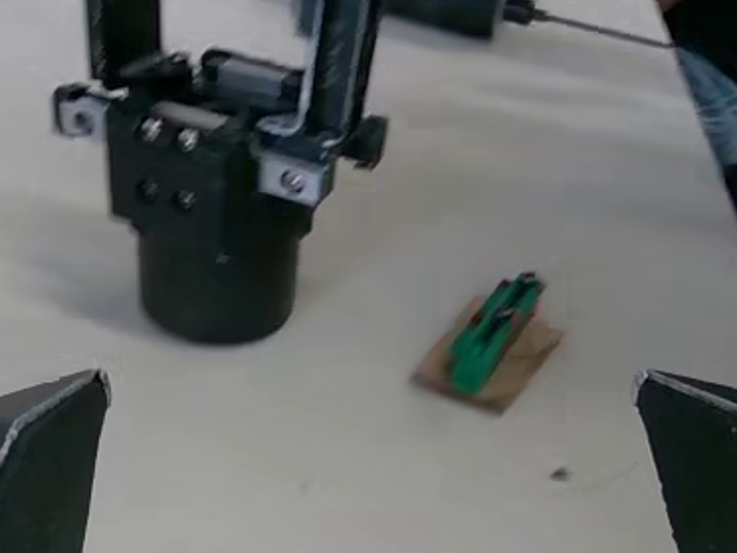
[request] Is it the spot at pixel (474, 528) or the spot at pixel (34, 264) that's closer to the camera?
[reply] the spot at pixel (474, 528)
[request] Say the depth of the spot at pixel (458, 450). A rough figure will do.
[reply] 20 cm
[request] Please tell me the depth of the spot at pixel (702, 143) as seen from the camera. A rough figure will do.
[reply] 38 cm
